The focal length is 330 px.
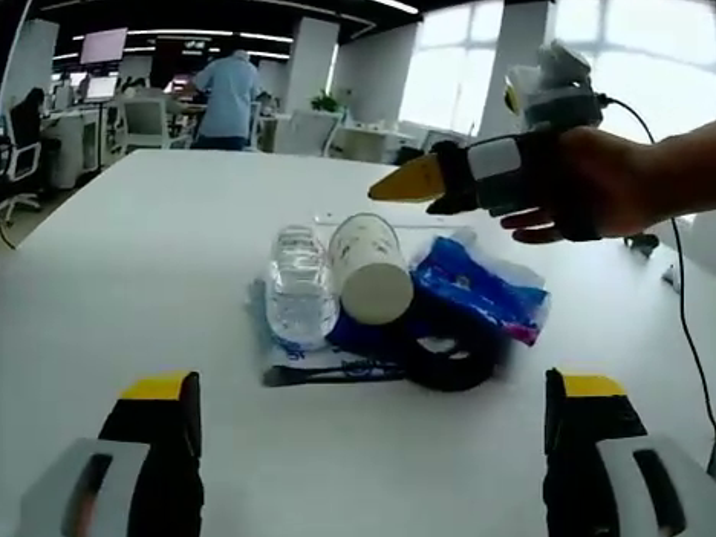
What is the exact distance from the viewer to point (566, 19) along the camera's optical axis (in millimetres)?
1810

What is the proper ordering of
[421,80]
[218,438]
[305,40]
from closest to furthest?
[218,438]
[421,80]
[305,40]

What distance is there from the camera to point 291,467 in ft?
0.51

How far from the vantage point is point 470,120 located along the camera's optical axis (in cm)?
325.2

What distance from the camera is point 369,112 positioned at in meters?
5.09

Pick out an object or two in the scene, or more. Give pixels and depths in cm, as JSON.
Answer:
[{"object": "table", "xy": [147, 230], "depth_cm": 36.0}]

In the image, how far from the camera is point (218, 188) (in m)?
0.55

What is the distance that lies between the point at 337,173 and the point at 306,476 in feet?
2.54

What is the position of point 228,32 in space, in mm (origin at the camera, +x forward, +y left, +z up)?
(4349, 2385, 4181)

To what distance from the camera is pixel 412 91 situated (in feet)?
13.40

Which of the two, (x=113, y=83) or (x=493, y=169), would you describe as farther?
(x=113, y=83)

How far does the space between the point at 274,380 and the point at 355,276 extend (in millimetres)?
93

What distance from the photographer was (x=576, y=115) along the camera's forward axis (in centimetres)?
17.2

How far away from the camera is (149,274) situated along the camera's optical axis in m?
0.28

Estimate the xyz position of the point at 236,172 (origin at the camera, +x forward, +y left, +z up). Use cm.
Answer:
(68.4, 28.1, 21.7)

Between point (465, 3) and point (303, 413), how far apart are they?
451.3 centimetres

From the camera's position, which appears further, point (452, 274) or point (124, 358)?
point (452, 274)

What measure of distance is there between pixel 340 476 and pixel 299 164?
836mm
